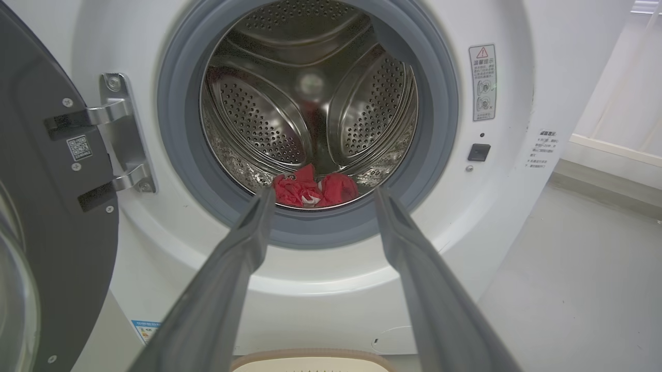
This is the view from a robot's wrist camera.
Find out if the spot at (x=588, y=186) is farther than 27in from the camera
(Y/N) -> Y.
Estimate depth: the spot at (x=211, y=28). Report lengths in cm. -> 23.8cm.
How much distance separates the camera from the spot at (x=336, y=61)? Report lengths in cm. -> 64.3cm.
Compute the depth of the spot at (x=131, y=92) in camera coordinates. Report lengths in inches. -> 10.3in.
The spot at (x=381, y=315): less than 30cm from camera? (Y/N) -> N.
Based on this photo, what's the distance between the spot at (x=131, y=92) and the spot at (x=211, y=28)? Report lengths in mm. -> 113mm.
